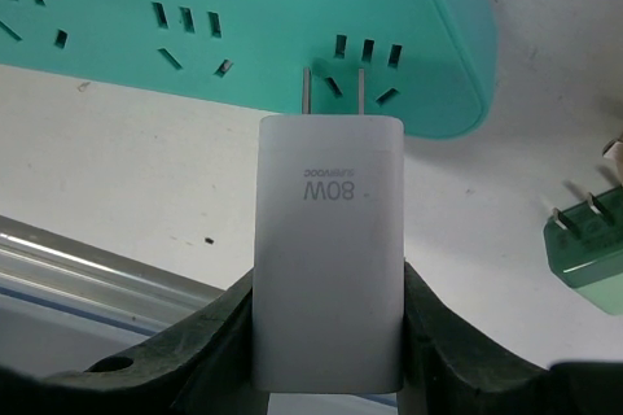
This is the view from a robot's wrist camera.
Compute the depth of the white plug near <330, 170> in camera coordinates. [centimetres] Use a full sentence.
From the lens, the white plug near <330, 170> is about 10.5 cm away.

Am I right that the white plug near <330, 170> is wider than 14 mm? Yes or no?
Yes

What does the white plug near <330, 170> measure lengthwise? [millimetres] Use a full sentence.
The length of the white plug near <330, 170> is about 56 mm.

